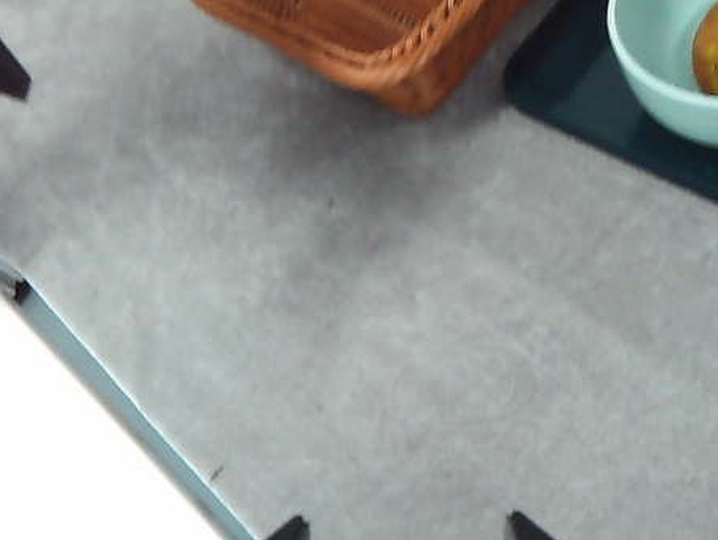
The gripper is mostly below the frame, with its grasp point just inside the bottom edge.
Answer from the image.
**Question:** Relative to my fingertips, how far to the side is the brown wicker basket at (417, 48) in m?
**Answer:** 0.006 m right

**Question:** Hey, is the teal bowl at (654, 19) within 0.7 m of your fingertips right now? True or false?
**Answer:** true

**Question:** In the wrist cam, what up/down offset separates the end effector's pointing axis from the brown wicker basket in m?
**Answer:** 0.088 m up

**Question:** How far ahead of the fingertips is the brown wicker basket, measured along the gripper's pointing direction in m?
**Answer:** 0.268 m

